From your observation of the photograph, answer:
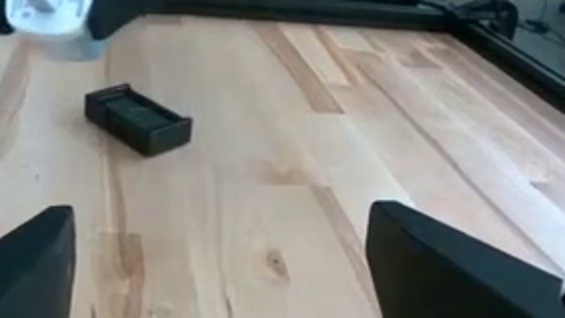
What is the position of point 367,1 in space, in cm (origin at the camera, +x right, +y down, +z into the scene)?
(8.4, -16.2, 68.5)

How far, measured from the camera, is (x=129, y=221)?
1.022 feet

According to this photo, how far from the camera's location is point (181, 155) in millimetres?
376

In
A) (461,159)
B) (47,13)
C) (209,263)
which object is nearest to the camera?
(47,13)

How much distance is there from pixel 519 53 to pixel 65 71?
0.398 m

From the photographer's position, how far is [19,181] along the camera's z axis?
0.322m

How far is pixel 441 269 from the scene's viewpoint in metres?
0.088

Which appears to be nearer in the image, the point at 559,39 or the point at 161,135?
the point at 161,135

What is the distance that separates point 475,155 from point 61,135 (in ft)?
0.862

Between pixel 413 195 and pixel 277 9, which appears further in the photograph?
pixel 277 9

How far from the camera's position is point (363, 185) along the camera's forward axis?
384 mm

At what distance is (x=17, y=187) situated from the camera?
1.037 feet

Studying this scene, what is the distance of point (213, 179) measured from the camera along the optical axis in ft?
1.181

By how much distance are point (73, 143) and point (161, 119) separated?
53 millimetres

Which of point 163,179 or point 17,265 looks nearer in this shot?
point 17,265

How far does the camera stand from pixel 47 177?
0.331 m

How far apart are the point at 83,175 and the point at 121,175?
0.067 feet

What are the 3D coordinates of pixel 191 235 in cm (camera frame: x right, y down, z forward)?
(-4.4, 3.6, 31.2)

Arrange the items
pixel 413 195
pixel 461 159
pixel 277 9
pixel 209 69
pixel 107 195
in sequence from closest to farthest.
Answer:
1. pixel 107 195
2. pixel 413 195
3. pixel 461 159
4. pixel 209 69
5. pixel 277 9

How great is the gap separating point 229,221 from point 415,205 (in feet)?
0.356

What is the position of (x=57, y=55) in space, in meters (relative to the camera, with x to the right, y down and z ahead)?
(-0.169, -0.078, 0.472)

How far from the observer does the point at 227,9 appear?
0.617 metres
